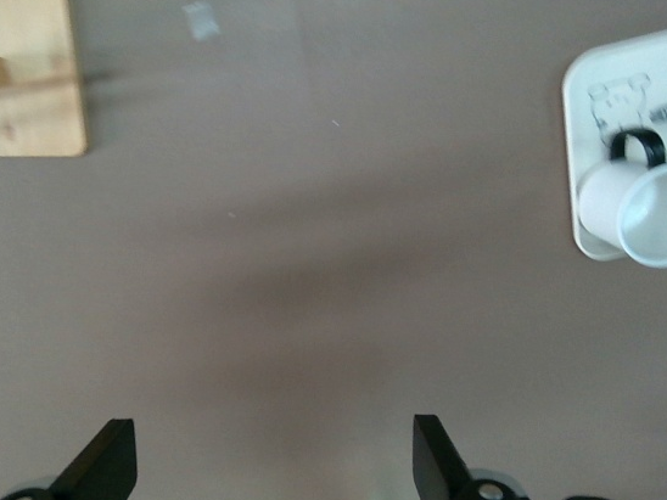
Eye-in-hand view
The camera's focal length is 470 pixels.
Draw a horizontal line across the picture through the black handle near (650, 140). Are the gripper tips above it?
no
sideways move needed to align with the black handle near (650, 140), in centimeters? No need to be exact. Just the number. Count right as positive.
+32
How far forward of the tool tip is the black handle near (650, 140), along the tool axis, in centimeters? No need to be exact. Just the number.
27
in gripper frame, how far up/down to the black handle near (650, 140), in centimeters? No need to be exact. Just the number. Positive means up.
+14
